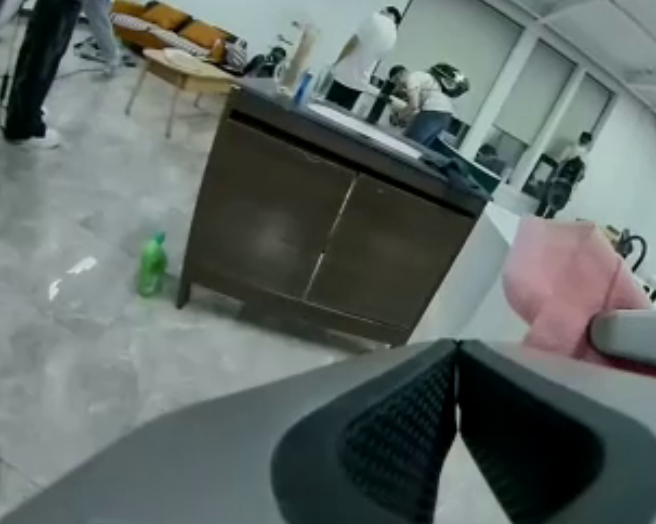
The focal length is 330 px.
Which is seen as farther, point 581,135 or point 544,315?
point 581,135

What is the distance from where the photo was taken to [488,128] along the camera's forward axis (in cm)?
385.4

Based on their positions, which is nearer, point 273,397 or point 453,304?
point 273,397

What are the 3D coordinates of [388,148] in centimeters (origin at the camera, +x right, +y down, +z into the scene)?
(15.4, -30.8, 85.2)

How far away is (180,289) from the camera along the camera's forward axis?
1123mm

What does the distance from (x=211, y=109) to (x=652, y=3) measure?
4.392 metres

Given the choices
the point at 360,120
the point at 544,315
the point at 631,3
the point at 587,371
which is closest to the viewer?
the point at 587,371

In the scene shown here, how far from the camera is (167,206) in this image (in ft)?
5.226

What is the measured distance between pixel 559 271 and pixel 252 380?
1021 millimetres

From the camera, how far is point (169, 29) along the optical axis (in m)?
3.441

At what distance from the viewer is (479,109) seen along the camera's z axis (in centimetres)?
379.2

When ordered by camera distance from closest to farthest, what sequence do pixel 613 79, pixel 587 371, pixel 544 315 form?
1. pixel 587 371
2. pixel 544 315
3. pixel 613 79

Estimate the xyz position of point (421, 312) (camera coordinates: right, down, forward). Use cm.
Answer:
(30.5, 18.1, 110.3)

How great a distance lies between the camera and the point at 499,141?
3.999 m

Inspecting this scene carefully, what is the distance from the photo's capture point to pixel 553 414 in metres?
0.058

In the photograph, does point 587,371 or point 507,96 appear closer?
point 587,371

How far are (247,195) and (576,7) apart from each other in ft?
12.683

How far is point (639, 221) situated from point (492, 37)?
3.888 meters

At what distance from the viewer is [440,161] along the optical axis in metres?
0.863

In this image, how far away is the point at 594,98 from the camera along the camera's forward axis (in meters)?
3.292

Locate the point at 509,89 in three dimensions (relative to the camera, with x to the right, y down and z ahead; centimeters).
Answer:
(235.5, -231.2, 352.2)

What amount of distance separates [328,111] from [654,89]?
15.356 ft

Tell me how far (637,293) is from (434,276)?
899 millimetres
